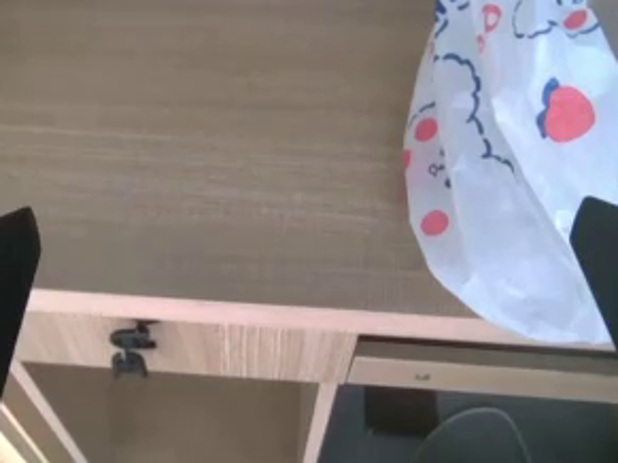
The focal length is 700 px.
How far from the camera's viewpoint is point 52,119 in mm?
498

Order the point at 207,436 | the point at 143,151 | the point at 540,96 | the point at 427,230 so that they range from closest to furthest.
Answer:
the point at 540,96
the point at 427,230
the point at 143,151
the point at 207,436

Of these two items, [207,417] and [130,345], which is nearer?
[130,345]

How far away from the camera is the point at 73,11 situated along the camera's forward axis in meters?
0.571

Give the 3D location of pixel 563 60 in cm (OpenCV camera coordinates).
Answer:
(11.9, -8.0, 34.9)

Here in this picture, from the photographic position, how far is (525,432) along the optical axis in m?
1.129

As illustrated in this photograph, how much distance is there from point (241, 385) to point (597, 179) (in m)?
0.751

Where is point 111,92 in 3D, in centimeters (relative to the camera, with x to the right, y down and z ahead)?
(-15.0, -10.4, 51.9)

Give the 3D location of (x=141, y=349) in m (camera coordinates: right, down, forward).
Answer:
(-0.125, 0.088, 0.506)

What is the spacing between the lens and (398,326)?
0.436 m

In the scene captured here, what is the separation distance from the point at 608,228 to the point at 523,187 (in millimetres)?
271

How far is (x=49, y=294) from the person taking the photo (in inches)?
16.45

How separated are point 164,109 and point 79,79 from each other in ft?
0.244

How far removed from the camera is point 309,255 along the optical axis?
1.462ft

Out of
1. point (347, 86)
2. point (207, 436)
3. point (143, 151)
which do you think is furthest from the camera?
point (207, 436)

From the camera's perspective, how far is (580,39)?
0.346 meters

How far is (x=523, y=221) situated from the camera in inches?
15.10

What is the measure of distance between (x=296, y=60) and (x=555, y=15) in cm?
24.0

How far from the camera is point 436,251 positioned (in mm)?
416

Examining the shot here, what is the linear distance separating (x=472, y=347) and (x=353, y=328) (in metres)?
0.126

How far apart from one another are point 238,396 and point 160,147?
0.596 m

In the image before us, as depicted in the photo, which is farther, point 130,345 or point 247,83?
point 247,83

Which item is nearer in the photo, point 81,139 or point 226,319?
point 226,319
